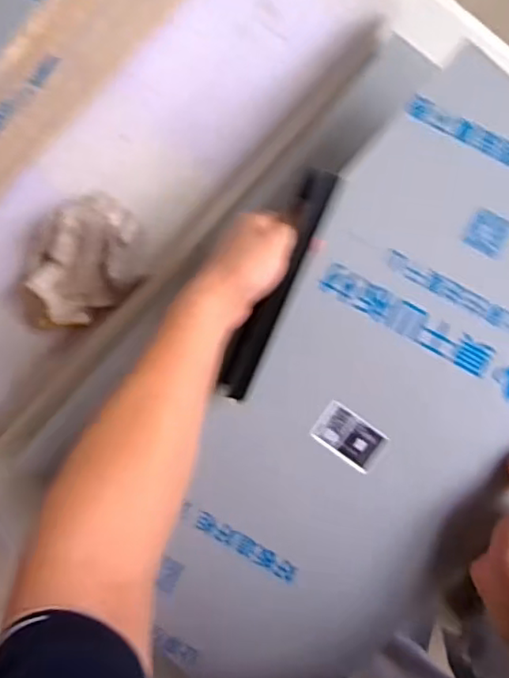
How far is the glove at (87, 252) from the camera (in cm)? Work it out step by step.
Opposite edges: (82, 195), (82, 327)
True size ~ 15.6 cm
Size in pixels = 327 - 195 = 132 px
Focal length ~ 620 px
Distance from the camera = focal length * true size / size in pixels = 620 * 15.6 / 132 = 73.3 cm
